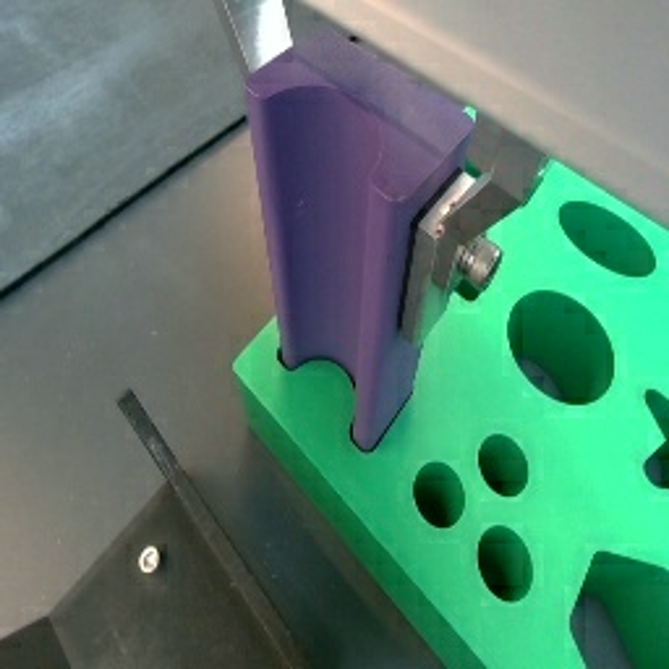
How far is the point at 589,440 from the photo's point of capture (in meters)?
0.176

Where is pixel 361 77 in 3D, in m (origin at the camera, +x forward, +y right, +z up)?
(0.119, 0.010, 0.057)

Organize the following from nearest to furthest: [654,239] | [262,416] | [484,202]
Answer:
[484,202]
[262,416]
[654,239]

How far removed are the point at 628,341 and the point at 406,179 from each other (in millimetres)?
165

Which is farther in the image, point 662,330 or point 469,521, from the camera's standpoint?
point 662,330

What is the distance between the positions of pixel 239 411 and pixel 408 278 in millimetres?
147

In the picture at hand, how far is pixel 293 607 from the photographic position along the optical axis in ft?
0.635

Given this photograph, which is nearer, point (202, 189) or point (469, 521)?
point (469, 521)

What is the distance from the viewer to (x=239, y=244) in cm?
29.8

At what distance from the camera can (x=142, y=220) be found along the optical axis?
30.9 centimetres

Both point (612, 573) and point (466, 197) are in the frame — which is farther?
point (612, 573)

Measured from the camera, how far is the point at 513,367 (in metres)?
0.192

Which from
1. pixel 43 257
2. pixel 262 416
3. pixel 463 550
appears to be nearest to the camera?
pixel 463 550

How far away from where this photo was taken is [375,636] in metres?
0.188

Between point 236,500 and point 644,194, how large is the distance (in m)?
0.200

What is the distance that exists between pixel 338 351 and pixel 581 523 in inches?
4.40

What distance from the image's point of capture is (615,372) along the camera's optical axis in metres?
0.191

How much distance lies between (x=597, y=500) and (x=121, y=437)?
23.7 centimetres

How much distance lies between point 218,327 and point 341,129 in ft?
0.547

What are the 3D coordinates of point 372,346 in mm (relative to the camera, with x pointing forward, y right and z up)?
(136, 15, -3)

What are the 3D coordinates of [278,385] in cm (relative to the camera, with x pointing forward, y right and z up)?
(18.8, -2.2, -1.8)

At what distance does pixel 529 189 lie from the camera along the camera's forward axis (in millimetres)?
88

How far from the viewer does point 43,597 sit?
0.195 meters
